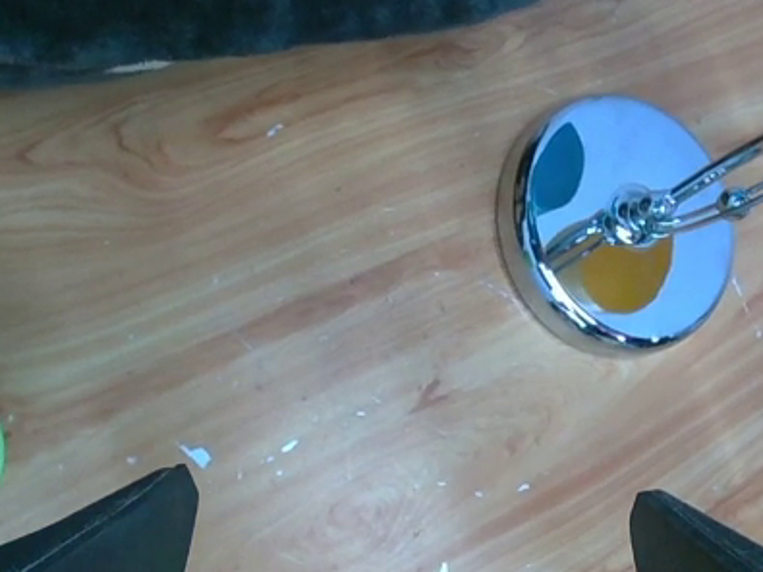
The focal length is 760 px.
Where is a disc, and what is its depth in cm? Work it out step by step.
Pixel: (626, 298)
Opposite edges: (571, 105), (652, 347)
Size in pixels = √((652 − 571)² + (347 − 105)²) = 255 px
True size ≈ 13.7 cm
Depth = focal length × true size ÷ size in pixels = 760 × 13.7 ÷ 255 = 40.8 cm
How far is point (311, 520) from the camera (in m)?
0.357
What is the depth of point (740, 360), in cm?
45.8
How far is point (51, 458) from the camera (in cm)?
31.9
